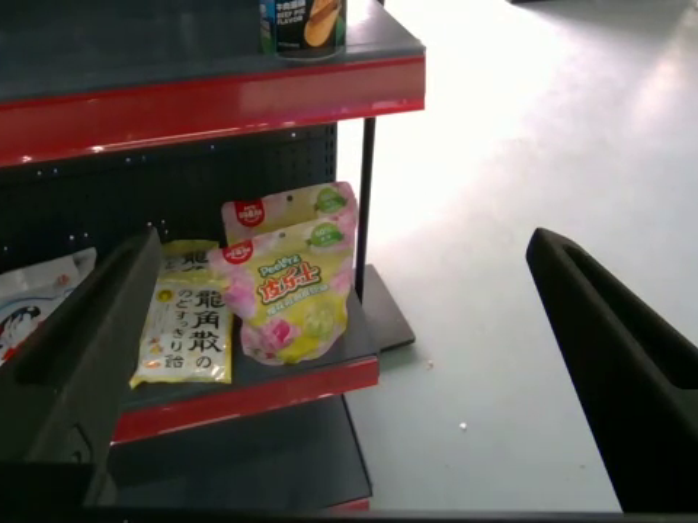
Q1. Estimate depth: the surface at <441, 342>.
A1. 140.2 centimetres

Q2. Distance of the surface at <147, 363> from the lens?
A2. 60.4 centimetres

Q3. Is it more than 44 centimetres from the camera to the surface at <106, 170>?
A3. yes

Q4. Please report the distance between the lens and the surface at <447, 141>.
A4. 206.0 centimetres

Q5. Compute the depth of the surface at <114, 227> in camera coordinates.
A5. 73.5 centimetres

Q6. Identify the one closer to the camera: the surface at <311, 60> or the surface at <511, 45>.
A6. the surface at <311, 60>

